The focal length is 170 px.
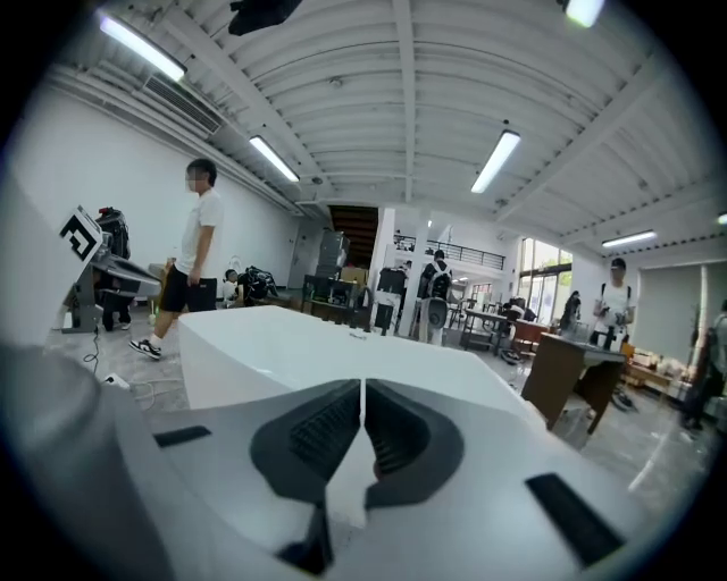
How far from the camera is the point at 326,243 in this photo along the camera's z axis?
3793 millimetres

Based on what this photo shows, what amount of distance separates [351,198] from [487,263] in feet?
15.661

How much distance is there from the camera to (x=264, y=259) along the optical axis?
3815 millimetres

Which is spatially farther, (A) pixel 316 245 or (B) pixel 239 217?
(A) pixel 316 245

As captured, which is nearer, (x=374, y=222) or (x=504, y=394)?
(x=504, y=394)

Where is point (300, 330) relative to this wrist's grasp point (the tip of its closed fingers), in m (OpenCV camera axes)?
(-0.354, 0.158, 0.792)

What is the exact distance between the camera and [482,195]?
2449 mm

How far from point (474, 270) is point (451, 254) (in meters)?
0.923

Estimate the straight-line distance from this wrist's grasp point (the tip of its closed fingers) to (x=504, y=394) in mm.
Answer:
769

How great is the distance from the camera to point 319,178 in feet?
8.120

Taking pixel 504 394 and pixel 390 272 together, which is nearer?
pixel 504 394

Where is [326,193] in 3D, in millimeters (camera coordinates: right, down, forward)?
(-855, -2150, 3368)

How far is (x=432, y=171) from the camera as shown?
7.407 feet

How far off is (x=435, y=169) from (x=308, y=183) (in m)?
2.435

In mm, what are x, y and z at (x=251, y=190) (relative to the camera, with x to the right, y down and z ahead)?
(-2431, -2182, 2930)

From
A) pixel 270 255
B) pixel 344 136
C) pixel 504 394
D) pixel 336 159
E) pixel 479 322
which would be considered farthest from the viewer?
pixel 270 255

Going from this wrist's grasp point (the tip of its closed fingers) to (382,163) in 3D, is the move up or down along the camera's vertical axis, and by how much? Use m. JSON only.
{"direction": "up", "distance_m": 2.092}

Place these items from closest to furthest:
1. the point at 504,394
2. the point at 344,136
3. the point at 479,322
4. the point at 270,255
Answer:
1. the point at 504,394
2. the point at 344,136
3. the point at 479,322
4. the point at 270,255

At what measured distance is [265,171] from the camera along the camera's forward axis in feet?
8.986

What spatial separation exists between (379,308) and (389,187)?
2314 millimetres

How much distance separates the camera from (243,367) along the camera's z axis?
43.4 centimetres

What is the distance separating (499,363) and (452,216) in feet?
9.235

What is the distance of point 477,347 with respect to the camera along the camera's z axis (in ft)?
9.496

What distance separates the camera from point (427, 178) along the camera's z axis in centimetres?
237.4

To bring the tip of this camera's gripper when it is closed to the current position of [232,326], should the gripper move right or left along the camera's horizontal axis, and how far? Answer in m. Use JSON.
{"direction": "left", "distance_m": 0.632}

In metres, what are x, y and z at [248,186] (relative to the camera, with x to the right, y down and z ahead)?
(-2.357, -2.123, 2.714)

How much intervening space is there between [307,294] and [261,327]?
295.7 cm
